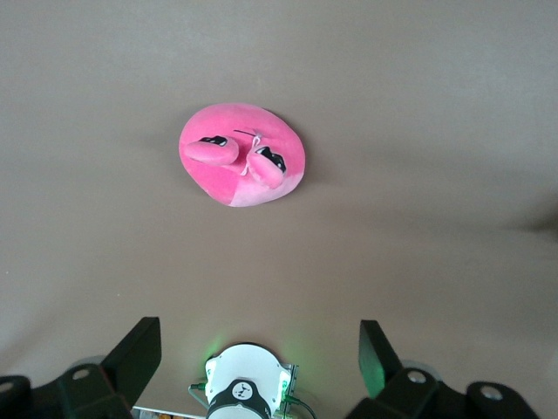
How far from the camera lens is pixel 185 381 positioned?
2.454 ft

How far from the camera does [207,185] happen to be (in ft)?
1.547

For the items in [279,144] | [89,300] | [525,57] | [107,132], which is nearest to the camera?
[279,144]

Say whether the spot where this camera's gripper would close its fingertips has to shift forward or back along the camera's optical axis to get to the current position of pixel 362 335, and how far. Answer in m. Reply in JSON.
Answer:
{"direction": "back", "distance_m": 0.019}

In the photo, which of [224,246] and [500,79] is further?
[224,246]

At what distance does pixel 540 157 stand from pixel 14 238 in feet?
3.130

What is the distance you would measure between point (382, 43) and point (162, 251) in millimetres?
516

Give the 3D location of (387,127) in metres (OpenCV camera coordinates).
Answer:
(0.168, -0.135, 0.533)

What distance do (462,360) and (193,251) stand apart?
1.885 feet

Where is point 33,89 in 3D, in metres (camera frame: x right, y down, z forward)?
(-0.412, -0.205, 0.556)

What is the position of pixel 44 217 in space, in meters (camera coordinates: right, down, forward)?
(-0.452, 0.009, 0.637)

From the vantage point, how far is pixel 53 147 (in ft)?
1.928

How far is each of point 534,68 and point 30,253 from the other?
935 millimetres

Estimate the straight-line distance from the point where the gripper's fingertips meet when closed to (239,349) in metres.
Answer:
0.572

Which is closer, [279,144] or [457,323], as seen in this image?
[279,144]

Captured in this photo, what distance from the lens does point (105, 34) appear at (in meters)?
0.519

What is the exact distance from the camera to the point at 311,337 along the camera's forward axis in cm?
68.0

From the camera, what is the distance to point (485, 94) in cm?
50.6

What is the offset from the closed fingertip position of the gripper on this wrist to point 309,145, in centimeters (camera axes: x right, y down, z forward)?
(5.5, -17.3, 38.8)

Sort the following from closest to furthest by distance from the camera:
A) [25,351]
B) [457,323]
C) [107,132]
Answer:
1. [107,132]
2. [457,323]
3. [25,351]

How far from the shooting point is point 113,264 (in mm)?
660

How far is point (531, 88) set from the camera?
49.8 cm

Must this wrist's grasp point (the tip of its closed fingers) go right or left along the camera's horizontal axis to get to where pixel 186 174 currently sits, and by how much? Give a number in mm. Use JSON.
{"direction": "left", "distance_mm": 155}

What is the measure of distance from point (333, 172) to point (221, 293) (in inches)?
12.56

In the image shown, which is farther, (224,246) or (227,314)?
(227,314)

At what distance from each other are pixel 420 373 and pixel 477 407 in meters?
0.018

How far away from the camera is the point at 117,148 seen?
1.902ft
